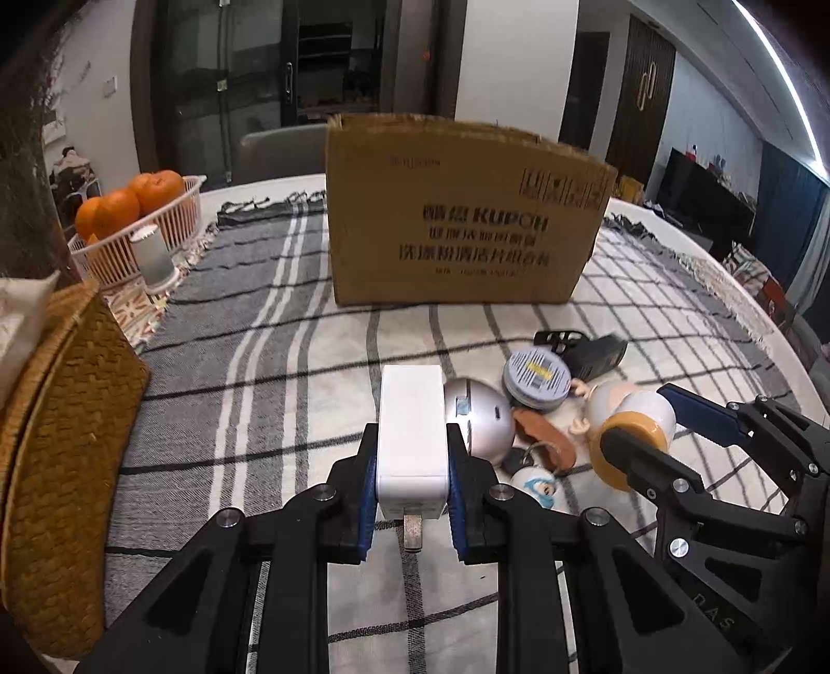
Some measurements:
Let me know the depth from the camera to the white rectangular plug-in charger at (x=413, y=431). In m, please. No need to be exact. 0.10 m
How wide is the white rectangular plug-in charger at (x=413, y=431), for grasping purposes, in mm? 22 mm
